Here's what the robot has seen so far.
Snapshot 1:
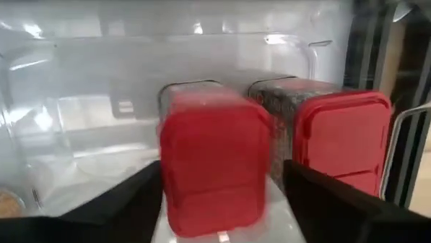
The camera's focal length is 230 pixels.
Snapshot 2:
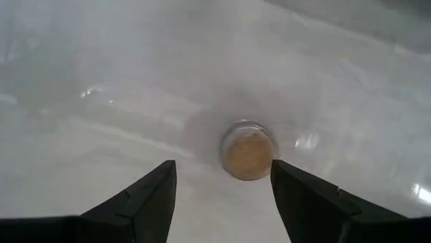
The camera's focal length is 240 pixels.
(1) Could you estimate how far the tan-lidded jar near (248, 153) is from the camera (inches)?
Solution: 6.2 inches
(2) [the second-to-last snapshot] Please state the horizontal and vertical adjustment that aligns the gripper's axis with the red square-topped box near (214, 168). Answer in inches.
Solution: left: 0.3 inches, up: 0.3 inches
